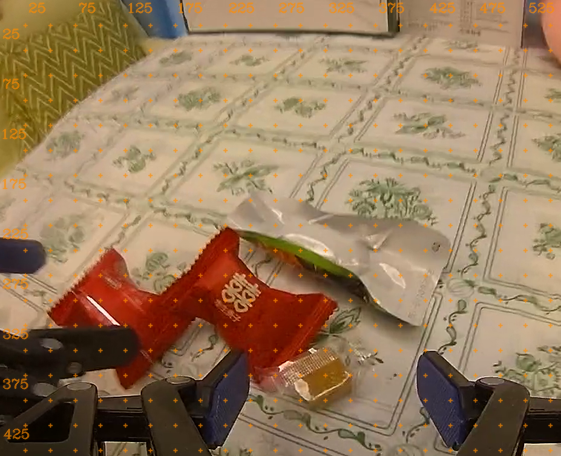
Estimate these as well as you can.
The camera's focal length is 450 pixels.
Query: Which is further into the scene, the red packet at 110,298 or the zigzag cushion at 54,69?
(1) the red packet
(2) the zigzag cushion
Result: 2
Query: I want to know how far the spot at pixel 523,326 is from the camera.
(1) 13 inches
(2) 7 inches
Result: 2
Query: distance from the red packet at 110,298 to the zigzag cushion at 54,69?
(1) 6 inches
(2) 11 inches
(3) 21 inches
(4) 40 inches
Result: 4
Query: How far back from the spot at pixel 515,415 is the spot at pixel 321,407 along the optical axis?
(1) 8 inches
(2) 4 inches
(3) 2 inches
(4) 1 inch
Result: 2
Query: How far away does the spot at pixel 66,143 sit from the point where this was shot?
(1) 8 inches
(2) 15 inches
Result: 2
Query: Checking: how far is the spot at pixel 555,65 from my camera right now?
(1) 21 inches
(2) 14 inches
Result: 2
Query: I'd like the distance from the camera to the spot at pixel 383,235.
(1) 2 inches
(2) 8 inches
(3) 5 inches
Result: 2
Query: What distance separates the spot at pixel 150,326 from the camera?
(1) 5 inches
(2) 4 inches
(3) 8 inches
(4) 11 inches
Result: 3
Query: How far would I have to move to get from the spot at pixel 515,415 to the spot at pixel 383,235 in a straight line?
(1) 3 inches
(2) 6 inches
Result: 2
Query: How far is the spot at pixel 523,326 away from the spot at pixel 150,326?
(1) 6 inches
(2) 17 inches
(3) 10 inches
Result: 1
